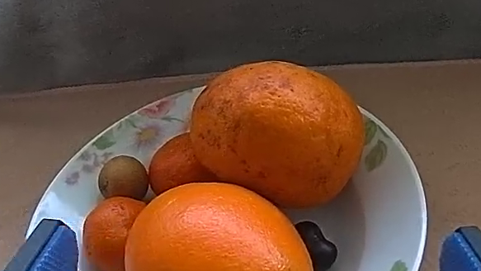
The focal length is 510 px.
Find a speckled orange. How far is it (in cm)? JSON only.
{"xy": [275, 131], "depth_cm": 18.2}
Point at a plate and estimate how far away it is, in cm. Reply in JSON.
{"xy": [403, 230], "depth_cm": 18.9}
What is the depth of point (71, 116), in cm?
32.5
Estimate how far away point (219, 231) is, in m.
0.162
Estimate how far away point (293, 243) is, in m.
0.167
